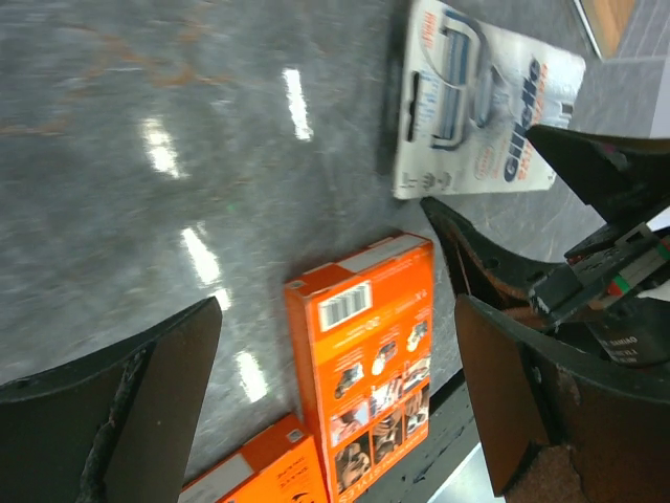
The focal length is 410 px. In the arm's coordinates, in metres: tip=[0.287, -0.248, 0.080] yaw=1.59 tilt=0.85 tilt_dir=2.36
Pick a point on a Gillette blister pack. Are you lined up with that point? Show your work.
Gillette blister pack: pixel (479, 81)
Spot straight below the gripper: (245, 255)
Offset right in the image ≈ 0.153 m
Offset up in the image ≈ 0.084 m
Image right, in the arm's axes = (cos(yaw), sin(yaw)) = (cos(1.59), sin(1.59)) = (-0.019, 1.000)
Image up, in the arm's axes = (-sin(yaw), cos(yaw)) = (-1.000, -0.019)
Move = offset right × image right + offset up × image up = 0.153 × (-0.019, 1.000) + 0.084 × (-1.000, -0.019) = (-0.087, 0.151) m
Target = tip + move = (0.287, -0.248) + (-0.087, 0.151) = (0.200, -0.097) m
Length of the move = √((-0.087)² + 0.151²) = 0.174 m
Lined up (within 0.02 m)? 0.174 ≥ 0.02, so no
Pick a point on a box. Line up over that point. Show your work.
Box: pixel (359, 309)
Spot straight below the gripper: (245, 255)
Offset right in the image ≈ 0.055 m
Offset up in the image ≈ -0.039 m
Image right, in the arm's axes = (cos(yaw), sin(yaw)) = (cos(1.59), sin(1.59)) = (-0.019, 1.000)
Image up, in the arm's axes = (-sin(yaw), cos(yaw)) = (-1.000, -0.019)
Move = offset right × image right + offset up × image up = 0.055 × (-0.019, 1.000) + (-0.039) × (-1.000, -0.019) = (0.038, 0.056) m
Target = tip + move = (0.287, -0.248) + (0.038, 0.056) = (0.325, -0.192) m
Length of the move = √(0.038² + 0.056²) = 0.068 m
Lined up before moving (within 0.02 m)? 0.068 ≥ 0.02, so no
